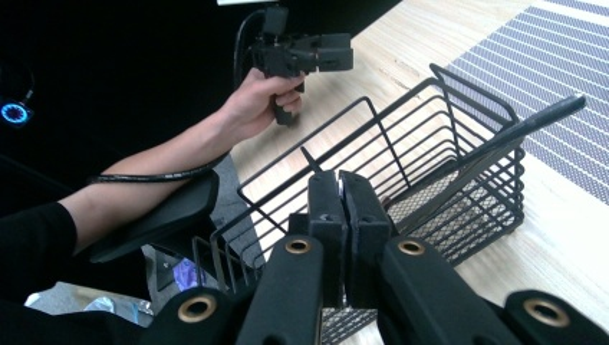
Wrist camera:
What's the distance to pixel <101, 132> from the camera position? around 113 cm
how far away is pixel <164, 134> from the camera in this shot around 122 cm
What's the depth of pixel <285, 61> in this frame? around 36 cm
